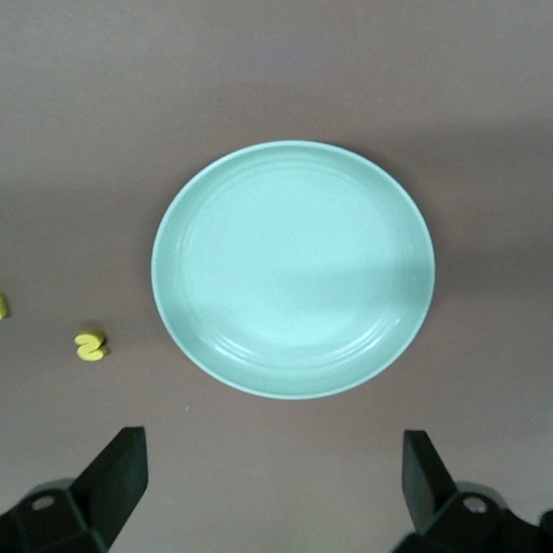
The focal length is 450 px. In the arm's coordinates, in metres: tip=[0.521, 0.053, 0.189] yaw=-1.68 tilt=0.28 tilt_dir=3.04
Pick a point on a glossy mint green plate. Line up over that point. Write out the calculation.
Glossy mint green plate: at (294, 252)
Going straight down, the gripper lands at: (289, 263)
Gap right in the picture: about 0.004 m
Gap up in the picture: about 0.008 m
Picture right, in the arm's axes = (cos(yaw), sin(yaw)) = (cos(-1.68), sin(-1.68)) = (-0.109, -0.994)
Picture up, in the arm's axes = (-sin(yaw), cos(yaw)) = (0.994, -0.109)
Move = gap right * picture right + gap up * picture up = 0.004 * (-0.109, -0.994) + 0.008 * (0.994, -0.109) = (0.008, -0.005) m
Goal = tip + move = (0.521, 0.053) + (0.008, -0.005) = (0.529, 0.048) m
Length of the move = sqrt(0.008^2 + (-0.005)^2) = 0.009 m
Already lined up (within 0.02 m)? 0.009 < 0.02, so yes
